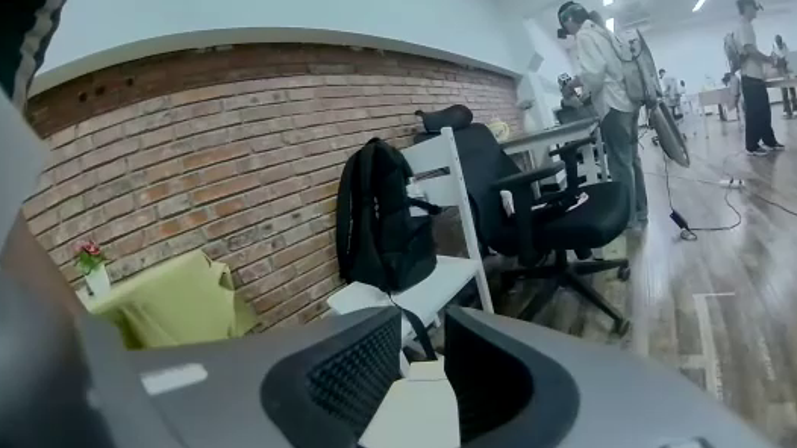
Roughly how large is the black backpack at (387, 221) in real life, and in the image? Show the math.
Real size ≈ 44.5 cm
Opposite edges: (382, 289), (393, 147)
Size in pixels = √((393 − 382)² + (289 − 147)²) = 142 px
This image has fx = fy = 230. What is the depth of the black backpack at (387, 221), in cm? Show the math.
Distance = focal length × real size / size in pixels = 230 × 44.5 / 142 = 72.1 cm
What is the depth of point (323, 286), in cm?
79.4
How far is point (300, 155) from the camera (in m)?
0.792
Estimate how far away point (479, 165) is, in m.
1.032
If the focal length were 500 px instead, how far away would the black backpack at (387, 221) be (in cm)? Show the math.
Distance = focal length × real size / size in pixels = 500 × 44.5 / 142 = 156.7 cm
